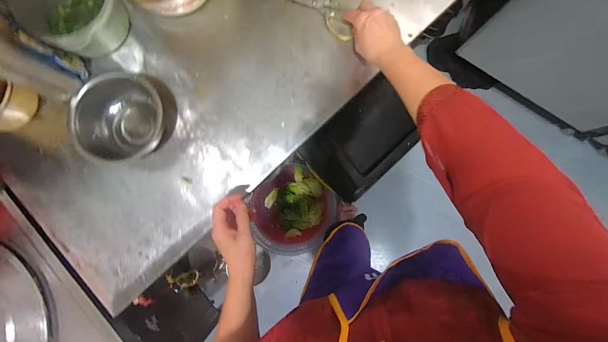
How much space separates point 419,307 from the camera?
0.289m

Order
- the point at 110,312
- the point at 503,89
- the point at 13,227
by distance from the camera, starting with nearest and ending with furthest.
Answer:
1. the point at 110,312
2. the point at 13,227
3. the point at 503,89

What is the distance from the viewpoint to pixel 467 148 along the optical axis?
0.297 meters

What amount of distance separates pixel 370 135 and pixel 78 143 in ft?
2.071

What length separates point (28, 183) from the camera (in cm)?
52.5

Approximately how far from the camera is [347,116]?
70.9cm

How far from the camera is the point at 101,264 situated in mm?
526

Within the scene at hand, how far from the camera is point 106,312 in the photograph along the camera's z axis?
20.79 inches

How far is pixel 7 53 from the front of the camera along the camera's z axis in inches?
15.97

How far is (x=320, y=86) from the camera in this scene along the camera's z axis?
0.530m

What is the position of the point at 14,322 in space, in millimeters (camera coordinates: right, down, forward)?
(-596, 311, 559)

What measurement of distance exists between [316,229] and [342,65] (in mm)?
674

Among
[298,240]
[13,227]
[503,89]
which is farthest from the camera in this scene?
[503,89]

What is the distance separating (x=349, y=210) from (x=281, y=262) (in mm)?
395

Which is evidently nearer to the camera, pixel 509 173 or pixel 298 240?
pixel 509 173

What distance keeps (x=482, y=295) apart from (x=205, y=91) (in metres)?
0.538

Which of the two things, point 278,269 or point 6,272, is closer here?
point 6,272

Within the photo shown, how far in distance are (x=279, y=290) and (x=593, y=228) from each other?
119.8cm

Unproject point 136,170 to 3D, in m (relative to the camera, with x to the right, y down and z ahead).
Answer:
(-0.317, -0.001, 0.513)

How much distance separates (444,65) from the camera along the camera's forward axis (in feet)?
4.224

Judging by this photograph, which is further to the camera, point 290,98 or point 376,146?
point 376,146

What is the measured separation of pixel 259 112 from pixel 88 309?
1.720ft

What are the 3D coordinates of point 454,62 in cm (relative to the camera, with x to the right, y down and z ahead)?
(69.7, -50.1, 125.5)
